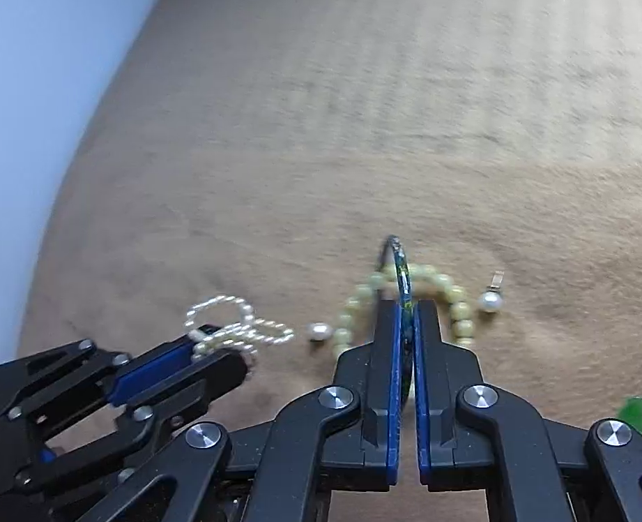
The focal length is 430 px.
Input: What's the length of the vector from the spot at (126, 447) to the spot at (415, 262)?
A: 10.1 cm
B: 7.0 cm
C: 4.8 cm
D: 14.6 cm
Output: D
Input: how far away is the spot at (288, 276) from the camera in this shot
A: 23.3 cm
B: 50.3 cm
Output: A
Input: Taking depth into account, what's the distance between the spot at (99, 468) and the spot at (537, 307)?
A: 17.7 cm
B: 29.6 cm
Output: A
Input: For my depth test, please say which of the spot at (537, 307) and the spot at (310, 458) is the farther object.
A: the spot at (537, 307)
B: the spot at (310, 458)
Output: A
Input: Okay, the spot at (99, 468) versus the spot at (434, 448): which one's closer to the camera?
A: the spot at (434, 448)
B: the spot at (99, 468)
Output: A
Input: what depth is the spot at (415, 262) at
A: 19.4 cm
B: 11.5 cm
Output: A
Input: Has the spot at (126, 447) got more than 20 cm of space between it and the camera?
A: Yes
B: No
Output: B
